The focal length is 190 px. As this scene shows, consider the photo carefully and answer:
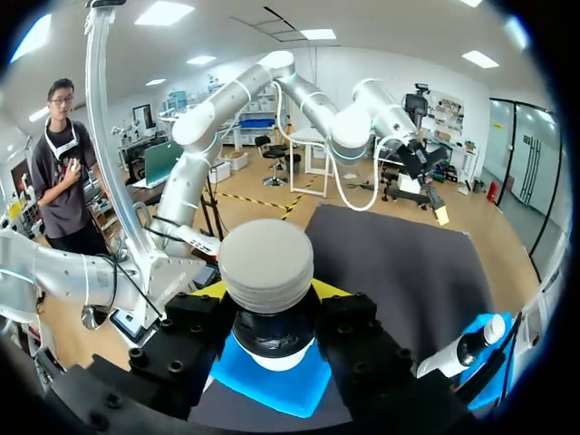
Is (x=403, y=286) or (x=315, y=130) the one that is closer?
(x=403, y=286)

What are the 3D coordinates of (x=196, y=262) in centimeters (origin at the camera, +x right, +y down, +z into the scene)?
(-23.8, 14.4, 50.0)

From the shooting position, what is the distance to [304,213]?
6.705 ft

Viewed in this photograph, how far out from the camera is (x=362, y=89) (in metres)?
0.36

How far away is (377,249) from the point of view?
49.6 centimetres

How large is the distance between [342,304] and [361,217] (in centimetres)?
61.0

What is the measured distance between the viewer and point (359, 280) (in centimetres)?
41.5

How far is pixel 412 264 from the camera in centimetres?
43.3

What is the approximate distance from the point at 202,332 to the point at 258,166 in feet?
10.82

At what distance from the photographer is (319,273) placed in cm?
44.5

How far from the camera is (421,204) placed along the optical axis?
2.03m

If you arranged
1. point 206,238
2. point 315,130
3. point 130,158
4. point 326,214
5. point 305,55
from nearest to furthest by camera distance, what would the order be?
point 206,238
point 326,214
point 130,158
point 315,130
point 305,55

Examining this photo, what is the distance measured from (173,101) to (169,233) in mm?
5614

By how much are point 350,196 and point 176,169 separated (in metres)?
2.20

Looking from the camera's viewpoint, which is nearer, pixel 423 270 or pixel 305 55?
pixel 423 270

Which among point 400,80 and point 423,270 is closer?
point 423,270

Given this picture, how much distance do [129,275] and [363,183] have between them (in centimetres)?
282.9

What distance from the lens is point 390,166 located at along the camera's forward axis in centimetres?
306.5

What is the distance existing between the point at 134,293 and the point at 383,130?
70.3 centimetres

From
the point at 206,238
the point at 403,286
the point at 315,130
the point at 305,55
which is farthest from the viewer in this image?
the point at 305,55

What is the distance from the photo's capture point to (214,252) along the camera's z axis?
0.51 meters

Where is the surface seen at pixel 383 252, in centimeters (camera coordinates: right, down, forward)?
(29.9, 11.6, 48.4)

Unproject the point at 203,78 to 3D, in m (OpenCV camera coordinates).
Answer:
(-2.111, -3.726, 4.073)
